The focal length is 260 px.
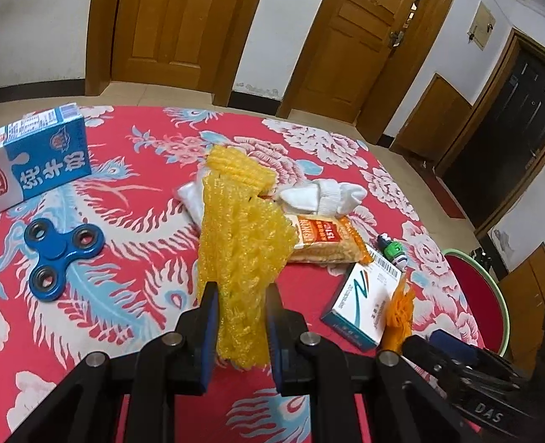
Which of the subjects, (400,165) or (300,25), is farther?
(400,165)

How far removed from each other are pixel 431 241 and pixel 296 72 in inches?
61.46

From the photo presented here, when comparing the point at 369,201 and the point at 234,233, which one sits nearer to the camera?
the point at 234,233

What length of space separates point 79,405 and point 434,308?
0.32 metres

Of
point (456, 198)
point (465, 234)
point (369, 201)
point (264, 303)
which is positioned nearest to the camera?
point (264, 303)

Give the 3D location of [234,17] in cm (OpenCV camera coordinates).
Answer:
(-19.3, -125.1, 120.4)

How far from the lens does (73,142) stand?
0.16m

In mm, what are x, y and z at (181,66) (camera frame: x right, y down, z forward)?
(-603, -1087, 1476)

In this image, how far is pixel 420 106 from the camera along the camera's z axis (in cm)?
182.9

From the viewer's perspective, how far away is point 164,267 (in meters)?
0.17

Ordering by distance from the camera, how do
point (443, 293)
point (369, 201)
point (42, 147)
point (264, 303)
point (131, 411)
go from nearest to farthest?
point (131, 411)
point (264, 303)
point (42, 147)
point (443, 293)
point (369, 201)

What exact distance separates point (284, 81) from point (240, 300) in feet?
5.74

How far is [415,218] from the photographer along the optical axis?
1.159ft

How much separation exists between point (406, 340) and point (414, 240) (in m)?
0.19

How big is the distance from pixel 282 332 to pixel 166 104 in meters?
1.65

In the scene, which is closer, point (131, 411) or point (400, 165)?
point (131, 411)

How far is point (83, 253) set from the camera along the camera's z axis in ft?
0.48

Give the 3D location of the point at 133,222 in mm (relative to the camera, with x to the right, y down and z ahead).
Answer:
(-111, 1, 185)

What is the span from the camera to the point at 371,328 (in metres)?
0.17

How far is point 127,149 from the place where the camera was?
0.24 m

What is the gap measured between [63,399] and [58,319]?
116 mm

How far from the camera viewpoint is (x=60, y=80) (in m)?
1.06

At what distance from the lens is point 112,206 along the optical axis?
187 millimetres
